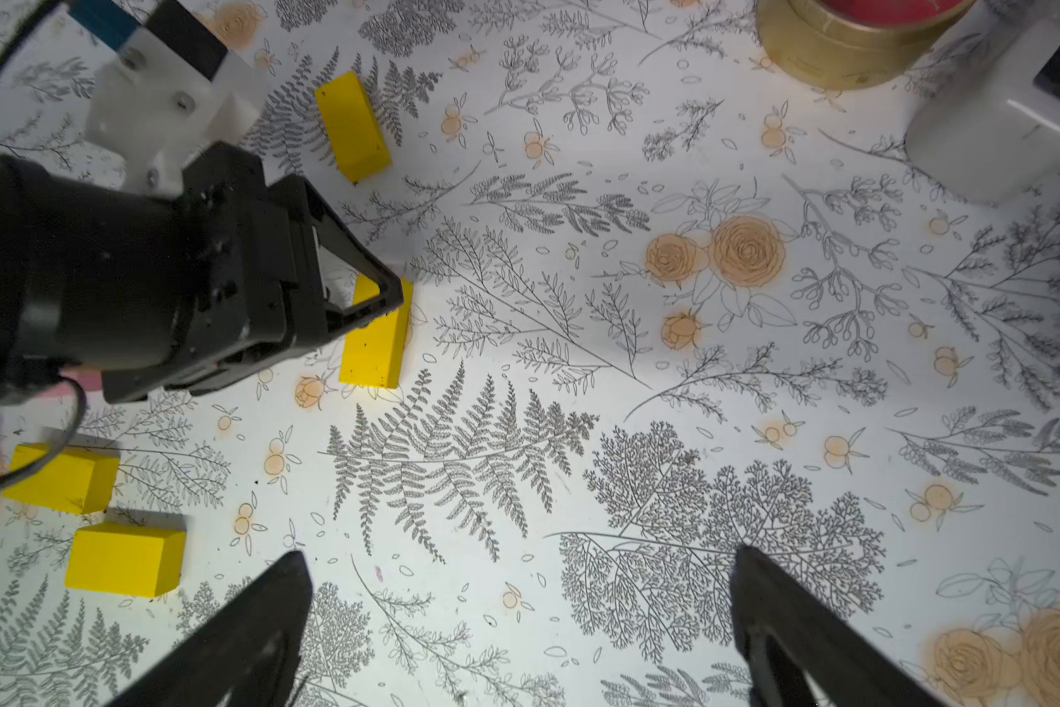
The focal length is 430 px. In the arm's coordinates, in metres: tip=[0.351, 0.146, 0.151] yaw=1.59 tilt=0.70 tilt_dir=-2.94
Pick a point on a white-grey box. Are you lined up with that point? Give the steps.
White-grey box: at (1007, 125)
Going straight down, the gripper lands at: (556, 490)
Offset right in the image ~ 0.208 m
Offset up in the image ~ 0.156 m
Image right, in the arm's axes = (cos(yaw), sin(yaw)) = (cos(1.59), sin(1.59)) = (-0.019, 1.000)
Image up, in the arm's axes = (-sin(yaw), cos(yaw)) = (-1.000, -0.019)
Move = offset right * image right + offset up * image up = 0.208 * (-0.019, 1.000) + 0.156 * (-1.000, -0.019) = (-0.160, 0.205) m
Goal = tip + move = (0.351, 0.146) + (-0.160, 0.205) = (0.191, 0.351) m
Distance to move = sqrt((-0.160)**2 + 0.205**2) = 0.260 m
Lined up (within 0.02 m)? 0.260 >= 0.02, so no
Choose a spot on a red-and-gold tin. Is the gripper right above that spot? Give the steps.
Red-and-gold tin: at (869, 7)
Going straight down, the gripper lands at: (556, 490)
Offset right in the image ~ 0.161 m
Offset up in the image ~ 0.222 m
Image right, in the arm's axes = (cos(yaw), sin(yaw)) = (cos(1.59), sin(1.59)) = (-0.019, 1.000)
Image up, in the arm's axes = (-sin(yaw), cos(yaw)) = (-1.000, -0.019)
Move = offset right * image right + offset up * image up = 0.161 * (-0.019, 1.000) + 0.222 * (-1.000, -0.019) = (-0.225, 0.157) m
Goal = tip + move = (0.351, 0.146) + (-0.225, 0.157) = (0.126, 0.303) m
Distance to move = sqrt((-0.225)**2 + 0.157**2) = 0.274 m
Lined up (within 0.02 m)? 0.274 >= 0.02, so no
